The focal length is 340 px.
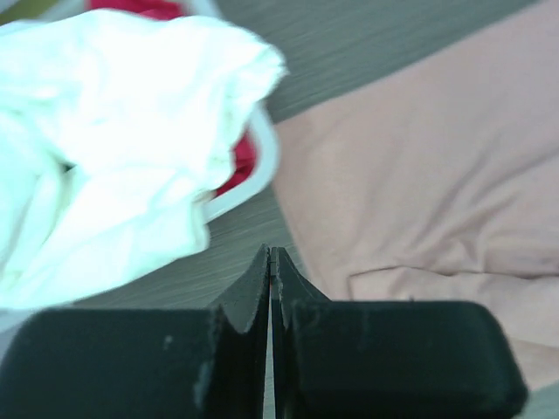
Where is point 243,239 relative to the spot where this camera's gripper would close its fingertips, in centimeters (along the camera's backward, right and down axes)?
(-21.1, -3.6, 1.1)

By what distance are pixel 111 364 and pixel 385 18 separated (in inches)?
16.14

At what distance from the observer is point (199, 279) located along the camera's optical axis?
1.199 ft

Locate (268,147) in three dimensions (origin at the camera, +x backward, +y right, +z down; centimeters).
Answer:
(-25.5, -0.9, -4.8)

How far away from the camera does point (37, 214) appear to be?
271mm

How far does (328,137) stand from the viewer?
35.1cm

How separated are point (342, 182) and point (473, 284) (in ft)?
0.481

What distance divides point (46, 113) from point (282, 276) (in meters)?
0.261

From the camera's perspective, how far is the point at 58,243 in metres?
0.277

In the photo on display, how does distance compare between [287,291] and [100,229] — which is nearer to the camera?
[287,291]

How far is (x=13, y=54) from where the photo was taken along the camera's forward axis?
257 millimetres

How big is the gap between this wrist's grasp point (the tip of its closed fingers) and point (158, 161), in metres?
0.155

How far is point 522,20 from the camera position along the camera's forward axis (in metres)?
0.320

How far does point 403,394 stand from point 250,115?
9.88 inches

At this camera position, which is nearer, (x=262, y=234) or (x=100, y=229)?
(x=100, y=229)

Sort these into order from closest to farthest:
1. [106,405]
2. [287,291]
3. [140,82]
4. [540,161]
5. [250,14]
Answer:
1. [106,405]
2. [287,291]
3. [140,82]
4. [540,161]
5. [250,14]

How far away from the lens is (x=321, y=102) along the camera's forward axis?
0.359 meters

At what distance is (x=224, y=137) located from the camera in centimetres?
26.0

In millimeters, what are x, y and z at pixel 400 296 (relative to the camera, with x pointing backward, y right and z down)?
(-306, 108, 76)

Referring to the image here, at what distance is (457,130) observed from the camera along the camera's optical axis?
0.321 meters

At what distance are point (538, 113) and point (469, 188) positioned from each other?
92mm

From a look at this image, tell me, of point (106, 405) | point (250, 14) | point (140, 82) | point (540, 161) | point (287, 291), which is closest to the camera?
point (106, 405)

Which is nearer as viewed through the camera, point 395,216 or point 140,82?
point 140,82

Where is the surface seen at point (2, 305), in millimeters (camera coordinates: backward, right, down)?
(-271, -222, 75)

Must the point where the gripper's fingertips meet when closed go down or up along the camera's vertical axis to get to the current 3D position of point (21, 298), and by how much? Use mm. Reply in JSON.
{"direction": "down", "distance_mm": 50}

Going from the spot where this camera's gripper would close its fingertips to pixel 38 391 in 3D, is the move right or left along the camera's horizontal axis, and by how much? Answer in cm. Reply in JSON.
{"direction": "left", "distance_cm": 1.7}
